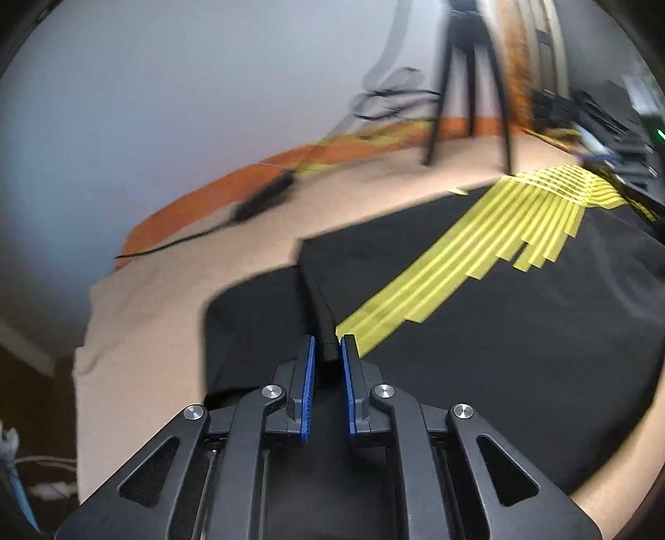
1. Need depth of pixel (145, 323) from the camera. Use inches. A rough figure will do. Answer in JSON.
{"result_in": 7}
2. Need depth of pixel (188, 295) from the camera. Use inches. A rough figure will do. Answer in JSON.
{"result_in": 7}
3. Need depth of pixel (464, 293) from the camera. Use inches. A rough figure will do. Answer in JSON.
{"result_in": 5}
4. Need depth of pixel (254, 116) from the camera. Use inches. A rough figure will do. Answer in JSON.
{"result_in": 10}
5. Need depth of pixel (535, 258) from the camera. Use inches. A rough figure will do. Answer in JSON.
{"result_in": 5}
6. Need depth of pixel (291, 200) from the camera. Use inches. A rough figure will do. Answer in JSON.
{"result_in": 9}
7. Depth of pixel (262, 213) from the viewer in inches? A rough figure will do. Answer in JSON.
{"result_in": 9}
